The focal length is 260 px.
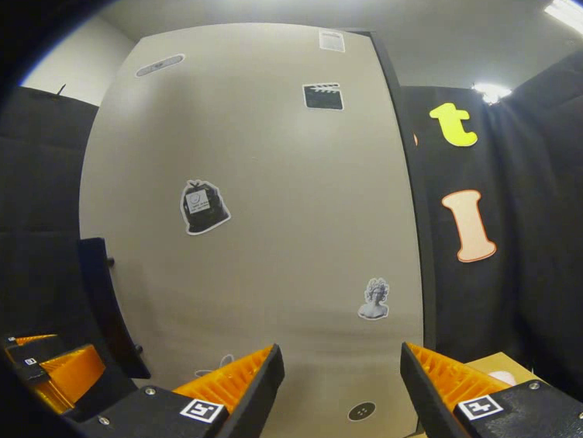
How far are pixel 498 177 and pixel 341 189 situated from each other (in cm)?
93.9

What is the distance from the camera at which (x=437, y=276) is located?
0.712m

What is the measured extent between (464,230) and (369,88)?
0.728 metres

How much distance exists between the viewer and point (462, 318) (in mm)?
645

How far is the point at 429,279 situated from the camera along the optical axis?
24.9cm

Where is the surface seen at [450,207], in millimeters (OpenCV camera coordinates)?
(571, -57, 767)

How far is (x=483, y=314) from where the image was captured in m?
0.625

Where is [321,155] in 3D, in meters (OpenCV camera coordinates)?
(0.030, -0.077, 0.255)

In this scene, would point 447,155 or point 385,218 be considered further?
point 447,155

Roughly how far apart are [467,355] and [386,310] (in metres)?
0.770

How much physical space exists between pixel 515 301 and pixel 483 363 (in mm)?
335

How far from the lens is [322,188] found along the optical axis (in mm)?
250

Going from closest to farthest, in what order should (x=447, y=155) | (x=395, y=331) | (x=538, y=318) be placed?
(x=395, y=331) < (x=538, y=318) < (x=447, y=155)

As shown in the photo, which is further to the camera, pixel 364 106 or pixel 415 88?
pixel 415 88

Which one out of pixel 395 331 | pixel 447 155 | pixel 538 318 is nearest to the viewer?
pixel 395 331

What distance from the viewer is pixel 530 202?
60.2 cm

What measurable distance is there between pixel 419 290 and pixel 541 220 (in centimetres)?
80.0

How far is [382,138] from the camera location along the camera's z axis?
0.884 feet

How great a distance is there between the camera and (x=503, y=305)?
605 millimetres

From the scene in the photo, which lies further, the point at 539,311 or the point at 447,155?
the point at 447,155

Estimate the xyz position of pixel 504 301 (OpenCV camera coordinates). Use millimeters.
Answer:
(769, 339, 609)

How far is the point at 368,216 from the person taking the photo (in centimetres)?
25.3

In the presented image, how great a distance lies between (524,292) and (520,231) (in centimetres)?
27.0
